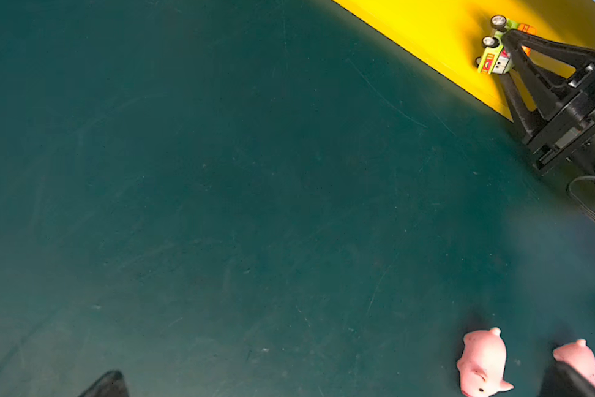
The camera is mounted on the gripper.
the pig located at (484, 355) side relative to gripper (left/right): Right
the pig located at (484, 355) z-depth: 29.7 cm
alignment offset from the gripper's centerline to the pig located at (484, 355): Right by 11.0 cm and down by 17.3 cm
